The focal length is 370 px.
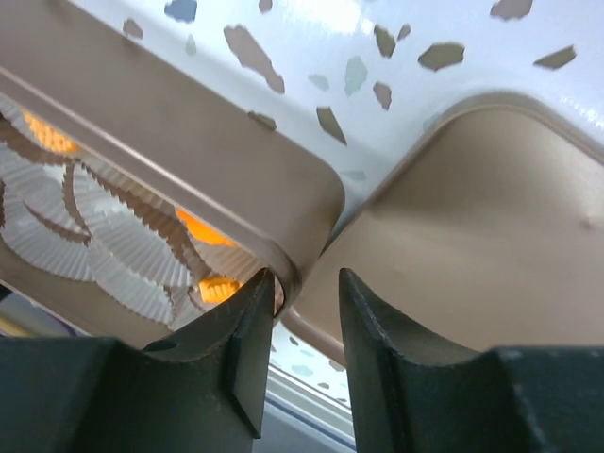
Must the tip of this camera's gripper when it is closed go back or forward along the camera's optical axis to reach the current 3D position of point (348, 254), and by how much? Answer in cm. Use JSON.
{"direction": "forward", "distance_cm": 4.2}

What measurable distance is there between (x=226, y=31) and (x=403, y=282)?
5.45 inches

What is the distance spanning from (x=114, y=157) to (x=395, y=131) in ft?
0.329

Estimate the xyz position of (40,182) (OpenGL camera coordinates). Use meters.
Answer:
(-0.171, 0.032, -0.233)

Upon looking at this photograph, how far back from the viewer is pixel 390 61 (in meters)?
0.126

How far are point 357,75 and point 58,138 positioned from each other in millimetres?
145

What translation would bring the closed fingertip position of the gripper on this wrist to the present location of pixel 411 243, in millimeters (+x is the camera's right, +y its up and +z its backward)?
(48, 13, -22)

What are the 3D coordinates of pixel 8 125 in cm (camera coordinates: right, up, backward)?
(-15.9, 5.6, -19.4)

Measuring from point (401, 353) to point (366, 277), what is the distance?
0.133 metres

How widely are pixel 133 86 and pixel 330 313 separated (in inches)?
6.31

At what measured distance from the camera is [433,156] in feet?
0.460

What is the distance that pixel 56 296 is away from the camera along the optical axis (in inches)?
10.18

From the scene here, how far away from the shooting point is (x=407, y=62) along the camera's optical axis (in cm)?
12.4

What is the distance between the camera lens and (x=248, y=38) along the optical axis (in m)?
0.139

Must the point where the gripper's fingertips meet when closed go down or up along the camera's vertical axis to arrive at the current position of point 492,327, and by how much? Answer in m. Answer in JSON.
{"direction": "down", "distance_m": 0.030}

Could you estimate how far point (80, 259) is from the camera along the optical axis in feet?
0.838

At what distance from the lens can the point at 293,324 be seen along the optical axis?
0.801 feet

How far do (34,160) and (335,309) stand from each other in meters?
0.185

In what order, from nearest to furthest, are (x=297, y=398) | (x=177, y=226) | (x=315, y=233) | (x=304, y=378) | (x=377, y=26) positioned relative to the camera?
(x=377, y=26)
(x=315, y=233)
(x=177, y=226)
(x=304, y=378)
(x=297, y=398)

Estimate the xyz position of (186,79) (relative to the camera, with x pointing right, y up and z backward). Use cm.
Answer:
(-5.3, 6.5, -15.8)

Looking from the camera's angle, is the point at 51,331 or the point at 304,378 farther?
the point at 51,331

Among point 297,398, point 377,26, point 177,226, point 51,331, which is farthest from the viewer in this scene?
point 51,331

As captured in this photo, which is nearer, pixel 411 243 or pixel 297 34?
pixel 297 34

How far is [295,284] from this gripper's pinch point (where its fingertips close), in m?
0.014

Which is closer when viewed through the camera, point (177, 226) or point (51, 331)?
point (177, 226)

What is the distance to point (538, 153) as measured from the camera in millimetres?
125

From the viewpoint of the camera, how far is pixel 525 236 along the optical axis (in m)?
0.147
